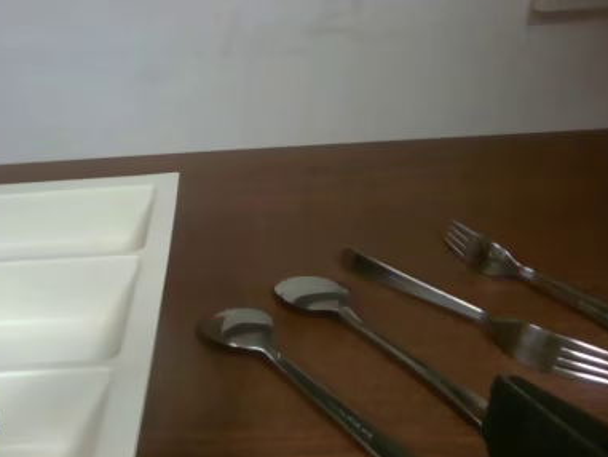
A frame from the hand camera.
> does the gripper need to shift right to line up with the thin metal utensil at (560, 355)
yes
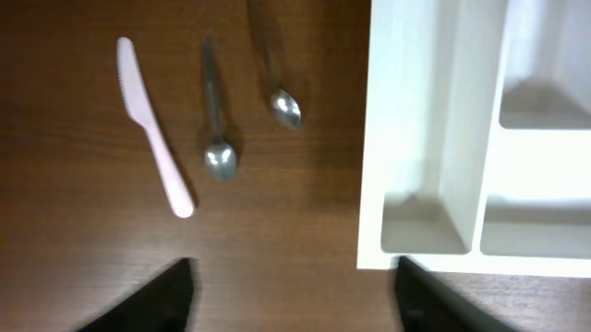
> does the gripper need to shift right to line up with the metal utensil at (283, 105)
no
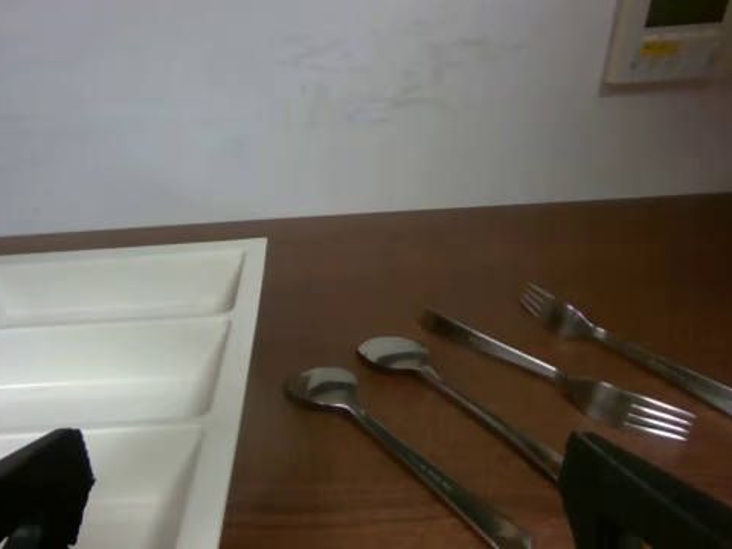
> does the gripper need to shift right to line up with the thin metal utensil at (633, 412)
yes
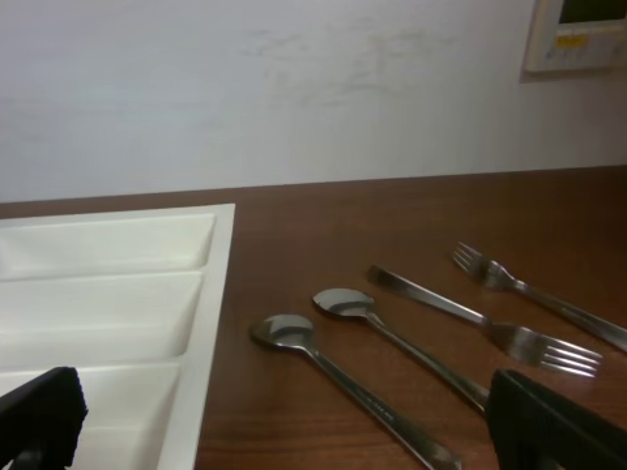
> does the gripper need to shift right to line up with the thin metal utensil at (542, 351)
yes
